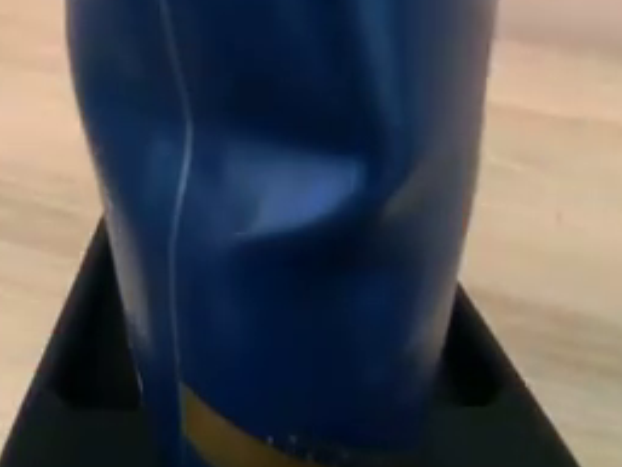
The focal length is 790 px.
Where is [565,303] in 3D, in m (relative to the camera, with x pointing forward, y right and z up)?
(0.300, 0.089, -0.025)

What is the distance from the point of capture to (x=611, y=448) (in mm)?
252

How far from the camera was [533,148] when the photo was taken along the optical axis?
380 mm

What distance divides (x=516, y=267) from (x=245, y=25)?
0.905 feet

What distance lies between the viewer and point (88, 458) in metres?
0.071

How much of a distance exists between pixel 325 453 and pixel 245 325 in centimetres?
1.4

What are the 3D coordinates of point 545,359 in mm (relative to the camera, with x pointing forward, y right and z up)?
(276, 76, -41)

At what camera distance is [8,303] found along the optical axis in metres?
0.255

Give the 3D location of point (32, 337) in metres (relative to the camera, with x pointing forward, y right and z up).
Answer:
(0.245, -0.089, -0.034)

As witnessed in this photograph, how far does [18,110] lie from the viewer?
1.142 ft

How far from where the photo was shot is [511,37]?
474mm

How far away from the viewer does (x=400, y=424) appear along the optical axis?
0.067m

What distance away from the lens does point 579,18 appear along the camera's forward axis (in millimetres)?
503

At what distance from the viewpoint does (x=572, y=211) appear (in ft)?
1.130
